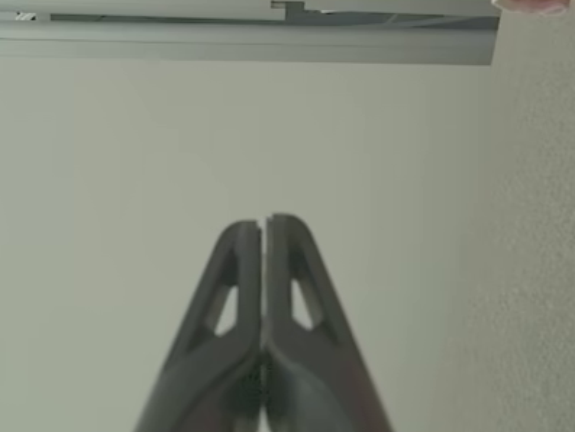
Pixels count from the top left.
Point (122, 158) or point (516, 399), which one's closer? Point (516, 399).
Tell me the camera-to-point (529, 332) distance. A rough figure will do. 14 in.
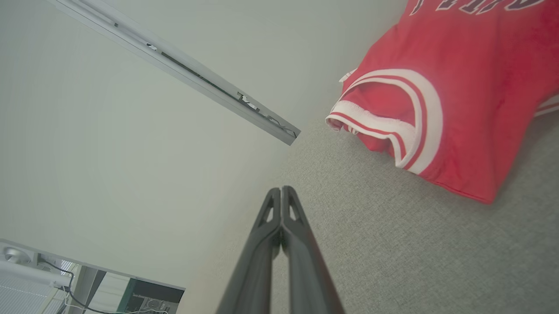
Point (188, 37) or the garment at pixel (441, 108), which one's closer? The garment at pixel (441, 108).
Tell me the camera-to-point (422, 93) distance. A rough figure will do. 6 in.
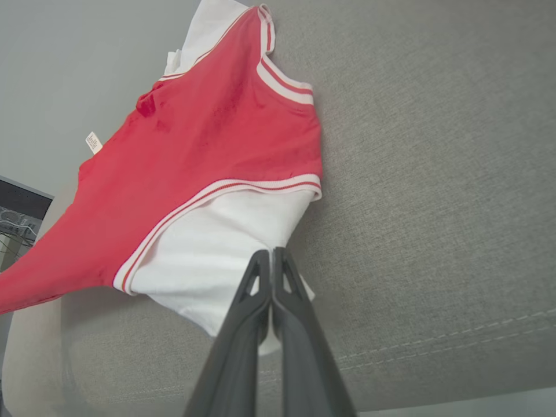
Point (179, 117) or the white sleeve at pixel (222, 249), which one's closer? The white sleeve at pixel (222, 249).
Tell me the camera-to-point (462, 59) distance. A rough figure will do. 7 in.
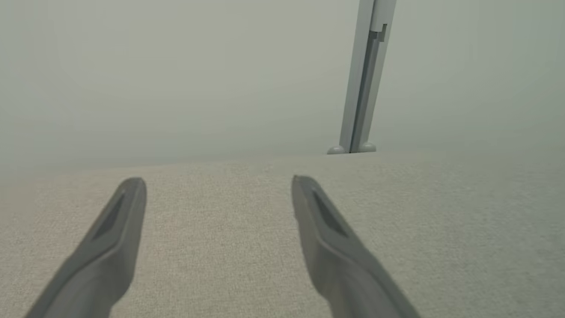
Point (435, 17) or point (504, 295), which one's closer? Point (504, 295).
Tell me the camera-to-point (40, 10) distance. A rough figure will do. 23 in.
